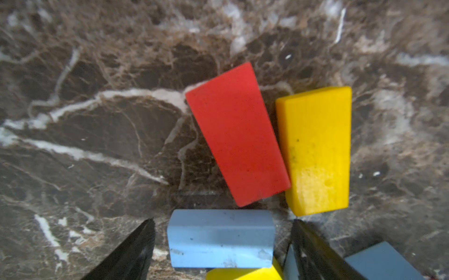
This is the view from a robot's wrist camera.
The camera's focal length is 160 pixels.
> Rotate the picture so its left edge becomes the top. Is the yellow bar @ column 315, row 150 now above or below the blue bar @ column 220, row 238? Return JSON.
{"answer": "below"}
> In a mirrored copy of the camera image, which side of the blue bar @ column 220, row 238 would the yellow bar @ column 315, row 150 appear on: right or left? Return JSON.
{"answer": "left"}
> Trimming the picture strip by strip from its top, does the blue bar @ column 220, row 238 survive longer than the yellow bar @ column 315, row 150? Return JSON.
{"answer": "yes"}
